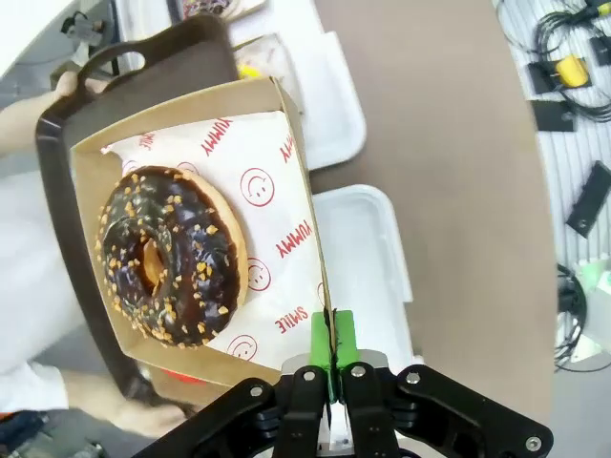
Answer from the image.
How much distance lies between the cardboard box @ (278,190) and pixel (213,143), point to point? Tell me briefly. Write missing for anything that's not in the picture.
The distance is about 3.9 cm.
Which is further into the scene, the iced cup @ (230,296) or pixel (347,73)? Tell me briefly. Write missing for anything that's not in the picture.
missing
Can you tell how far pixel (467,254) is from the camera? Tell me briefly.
Close to 47.0 cm.
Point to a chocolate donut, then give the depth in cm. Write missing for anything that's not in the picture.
(166,255), 14.6 cm
